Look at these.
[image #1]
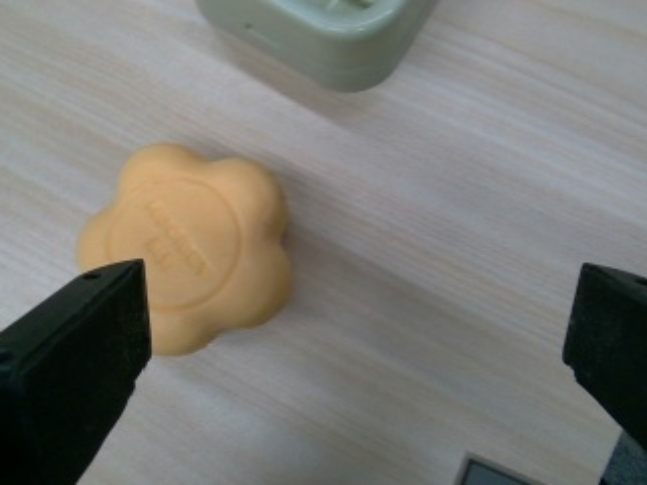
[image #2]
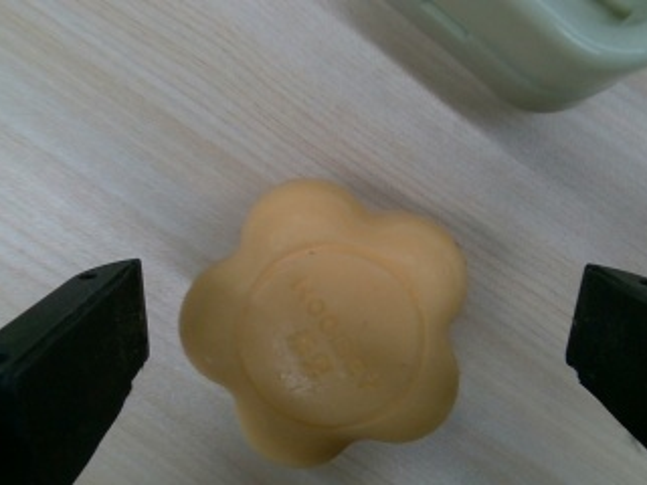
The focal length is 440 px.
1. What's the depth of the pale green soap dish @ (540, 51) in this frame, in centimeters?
About 9.3 cm
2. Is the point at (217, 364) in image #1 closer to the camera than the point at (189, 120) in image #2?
No
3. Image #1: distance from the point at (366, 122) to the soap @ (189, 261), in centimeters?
About 8.1 cm
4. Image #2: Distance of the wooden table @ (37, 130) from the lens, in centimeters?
About 11.8 cm
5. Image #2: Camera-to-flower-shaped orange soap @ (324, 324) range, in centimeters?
About 8.8 cm
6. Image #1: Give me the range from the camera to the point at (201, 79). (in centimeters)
About 16.2 cm
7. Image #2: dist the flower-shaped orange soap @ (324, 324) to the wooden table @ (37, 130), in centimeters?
About 9.7 cm
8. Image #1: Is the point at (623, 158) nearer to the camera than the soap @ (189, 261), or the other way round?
The soap @ (189, 261)
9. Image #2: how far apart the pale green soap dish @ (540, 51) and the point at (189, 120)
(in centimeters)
About 8.7 cm
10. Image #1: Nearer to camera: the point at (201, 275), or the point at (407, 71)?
The point at (201, 275)
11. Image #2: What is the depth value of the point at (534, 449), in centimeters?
About 13.0 cm
